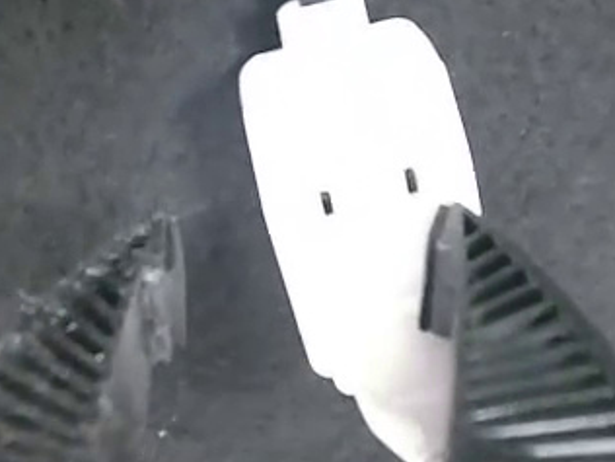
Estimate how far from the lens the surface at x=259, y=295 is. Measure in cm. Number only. 15.2
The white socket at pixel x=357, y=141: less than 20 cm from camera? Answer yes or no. yes
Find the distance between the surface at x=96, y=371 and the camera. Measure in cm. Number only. 9.8
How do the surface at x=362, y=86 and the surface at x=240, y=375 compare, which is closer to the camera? surface at x=362, y=86
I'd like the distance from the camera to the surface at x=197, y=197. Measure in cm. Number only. 14.1
